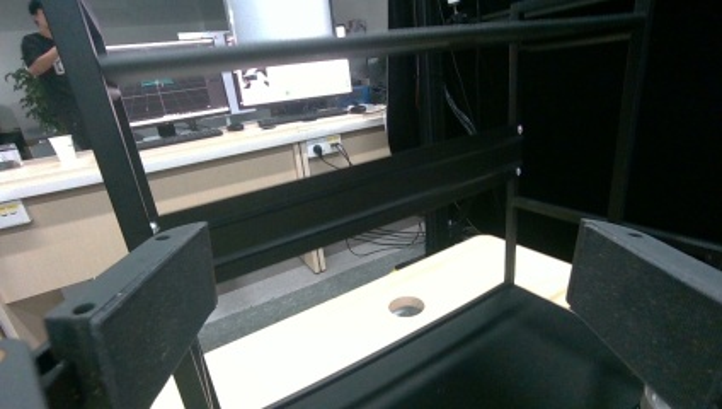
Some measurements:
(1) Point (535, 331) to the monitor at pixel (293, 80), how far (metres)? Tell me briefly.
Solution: Between point (535, 331) and the monitor at pixel (293, 80), the distance is 1.959 m.
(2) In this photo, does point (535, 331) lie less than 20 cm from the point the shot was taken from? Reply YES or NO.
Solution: NO
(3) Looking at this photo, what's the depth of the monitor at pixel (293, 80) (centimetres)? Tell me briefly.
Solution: The estimated depth of the monitor at pixel (293, 80) from the camera is 205.5 cm.
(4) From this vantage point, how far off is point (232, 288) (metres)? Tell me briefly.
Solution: The camera sees point (232, 288) at a depth of 1.853 m.
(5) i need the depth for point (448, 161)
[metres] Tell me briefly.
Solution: Point (448, 161) sits 0.331 m from the camera.
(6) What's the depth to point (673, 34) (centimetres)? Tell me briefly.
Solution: Looking through the camera, point (673, 34) is about 84.5 cm away.
